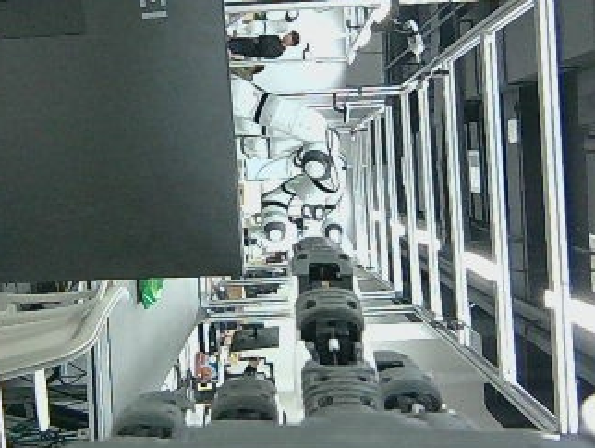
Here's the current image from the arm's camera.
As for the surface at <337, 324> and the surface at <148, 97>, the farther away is the surface at <148, 97>.
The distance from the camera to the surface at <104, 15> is 0.618m.
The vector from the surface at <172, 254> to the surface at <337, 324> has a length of 0.506m.
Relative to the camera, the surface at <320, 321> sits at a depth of 0.219m.
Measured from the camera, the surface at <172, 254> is 0.710m away.
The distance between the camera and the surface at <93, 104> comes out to 0.650m.
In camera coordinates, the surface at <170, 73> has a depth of 0.639m.
